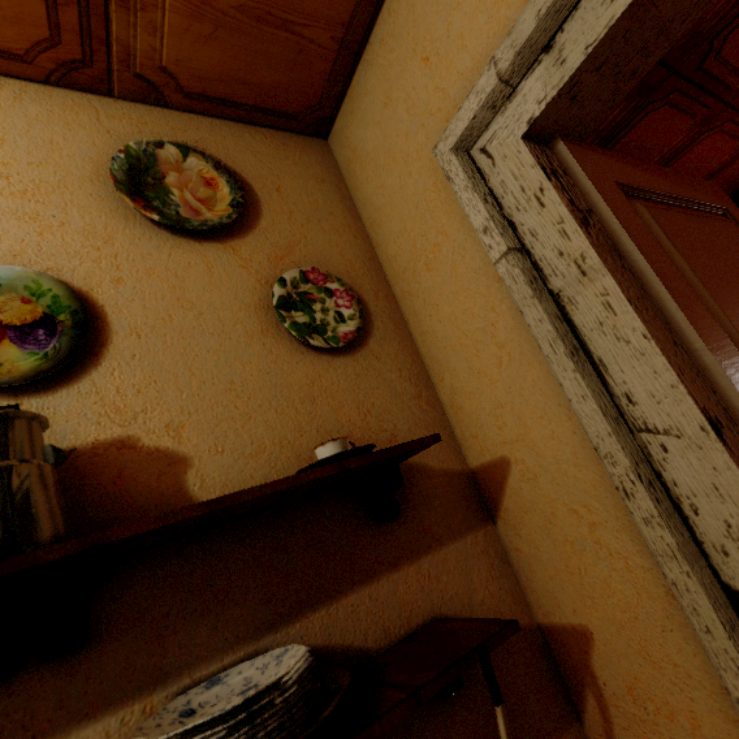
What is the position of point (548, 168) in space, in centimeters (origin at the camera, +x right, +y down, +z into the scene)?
(44, -49, 98)

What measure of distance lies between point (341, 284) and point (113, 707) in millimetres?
1121

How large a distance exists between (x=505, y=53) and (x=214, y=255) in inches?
36.9

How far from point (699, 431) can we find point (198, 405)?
107 cm

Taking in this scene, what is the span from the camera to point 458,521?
121cm

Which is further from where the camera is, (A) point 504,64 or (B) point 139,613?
(A) point 504,64

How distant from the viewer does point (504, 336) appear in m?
1.13

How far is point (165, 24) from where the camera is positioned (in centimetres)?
121

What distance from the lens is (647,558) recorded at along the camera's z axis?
0.89m

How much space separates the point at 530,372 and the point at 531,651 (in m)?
0.74

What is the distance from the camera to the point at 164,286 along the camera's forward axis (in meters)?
1.13

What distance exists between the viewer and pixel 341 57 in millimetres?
1469

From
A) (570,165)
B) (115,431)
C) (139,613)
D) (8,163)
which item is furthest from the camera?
(8,163)

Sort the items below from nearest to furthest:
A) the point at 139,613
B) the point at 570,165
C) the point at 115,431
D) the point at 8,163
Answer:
the point at 139,613 < the point at 115,431 < the point at 570,165 < the point at 8,163

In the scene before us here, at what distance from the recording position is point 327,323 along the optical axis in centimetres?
131

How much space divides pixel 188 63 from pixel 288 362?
105 cm

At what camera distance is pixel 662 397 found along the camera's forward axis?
82 cm

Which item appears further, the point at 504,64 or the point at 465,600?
the point at 465,600

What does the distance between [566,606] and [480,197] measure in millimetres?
1088

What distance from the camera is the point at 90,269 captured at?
107cm

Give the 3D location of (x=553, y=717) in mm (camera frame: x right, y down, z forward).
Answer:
(466, 876, 1079)

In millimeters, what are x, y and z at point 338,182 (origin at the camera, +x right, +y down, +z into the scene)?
(-124, -763, 1668)

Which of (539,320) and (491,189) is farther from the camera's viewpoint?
(491,189)
